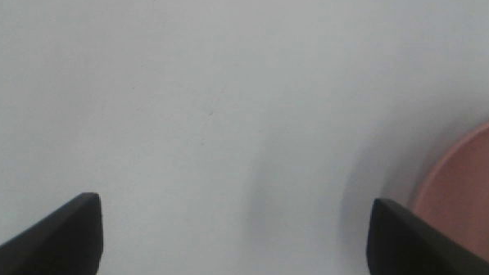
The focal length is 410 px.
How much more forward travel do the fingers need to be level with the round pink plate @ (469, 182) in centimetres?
Approx. 13.2 centimeters
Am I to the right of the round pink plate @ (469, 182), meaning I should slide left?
No
